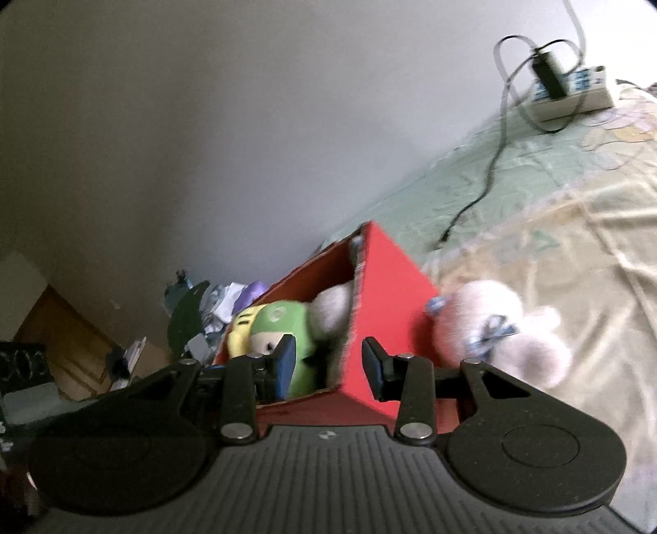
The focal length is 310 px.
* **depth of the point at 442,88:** 465 mm.
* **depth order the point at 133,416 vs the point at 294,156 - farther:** The point at 294,156.
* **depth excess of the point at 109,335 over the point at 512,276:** 1721 mm.
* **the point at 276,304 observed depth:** 293 mm.
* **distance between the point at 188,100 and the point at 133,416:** 731 mm.
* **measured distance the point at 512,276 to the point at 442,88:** 391 mm.
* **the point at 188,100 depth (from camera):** 580 mm.
